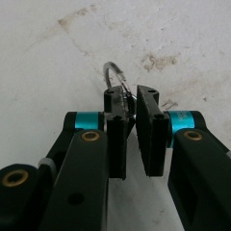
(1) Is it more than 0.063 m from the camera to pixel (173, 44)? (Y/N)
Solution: Y
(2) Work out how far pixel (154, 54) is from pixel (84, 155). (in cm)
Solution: 9.5 cm
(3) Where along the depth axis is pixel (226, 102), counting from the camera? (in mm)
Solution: 119 mm
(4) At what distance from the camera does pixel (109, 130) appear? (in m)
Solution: 0.079 m
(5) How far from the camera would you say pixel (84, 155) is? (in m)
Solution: 0.063 m
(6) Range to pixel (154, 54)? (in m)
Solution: 0.135 m
